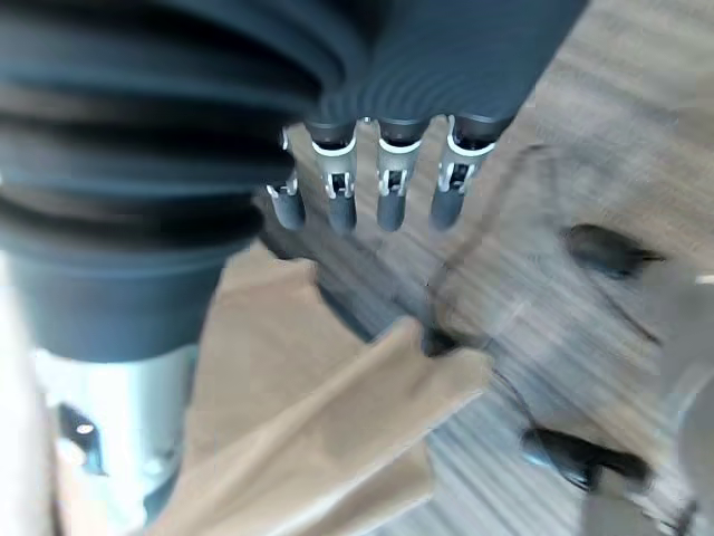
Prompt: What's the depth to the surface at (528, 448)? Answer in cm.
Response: 63.4 centimetres.

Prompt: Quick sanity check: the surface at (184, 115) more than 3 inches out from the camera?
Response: No.

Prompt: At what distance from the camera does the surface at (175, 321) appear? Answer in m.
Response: 0.067 metres.

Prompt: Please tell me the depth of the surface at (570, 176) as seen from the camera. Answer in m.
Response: 0.549 metres.

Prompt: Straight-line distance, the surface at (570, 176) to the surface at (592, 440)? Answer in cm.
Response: 43.3 centimetres.

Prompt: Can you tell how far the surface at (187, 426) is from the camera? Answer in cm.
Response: 34.9 centimetres.

